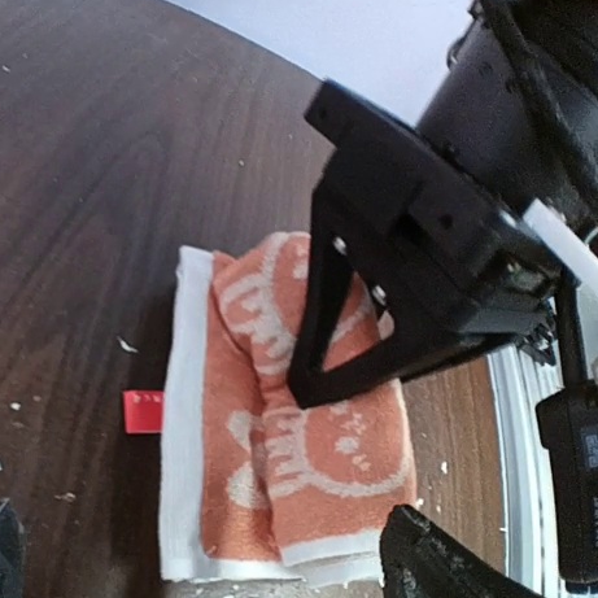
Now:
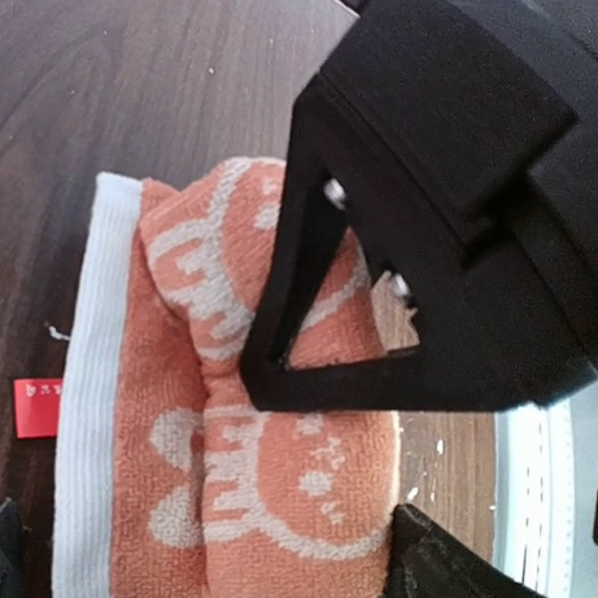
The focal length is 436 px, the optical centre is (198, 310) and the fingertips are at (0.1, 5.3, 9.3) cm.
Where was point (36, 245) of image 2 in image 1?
[113, 285]
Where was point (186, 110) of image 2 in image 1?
[222, 194]
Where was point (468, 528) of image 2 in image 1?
[478, 544]
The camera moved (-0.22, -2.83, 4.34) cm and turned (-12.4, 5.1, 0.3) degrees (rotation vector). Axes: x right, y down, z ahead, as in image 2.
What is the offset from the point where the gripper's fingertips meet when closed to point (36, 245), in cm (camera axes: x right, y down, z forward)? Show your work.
Same point in image 1: (113, 285)
Lens distortion: small
With the camera's turn undone = (113, 285) rotated by (12.4, -5.1, -0.3) degrees = (67, 186)
Shift in y = 186 − 245 = -59 px
Pixels from centre = 186 − 310 = -124 px
Depth = (focal length × move down − pixels from centre × move ahead) / shift = (436 × (-2.83) − (-124) × 4.34) / (-59) = (-1233.88 − (-538.16)) / (-59) = -695.72 / (-59) = 11.8 cm
Right of the camera ≈ -4.6 cm
Down from the camera ≈ -1.8 cm
From the fingertips = (right, down, depth) − fingertips = (-4.6, -1.8, 11.8) − (0.1, 5.3, 9.3) = (-4.7, -7.1, 2.5) cm
Between the fingers? no
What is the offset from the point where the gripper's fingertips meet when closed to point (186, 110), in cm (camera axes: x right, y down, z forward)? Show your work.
Same point in image 1: (222, 194)
Lens distortion: too large to triangulate
Depth by eye ≈ 17.4 cm
Right of the camera ≈ -0.5 cm
Down from the camera ≈ -8.5 cm
From the fingertips = (right, down, depth) − fingertips = (-0.5, -8.5, 17.4) − (0.1, 5.3, 9.3) = (-0.6, -13.8, 8.1) cm
Between the fingers? no
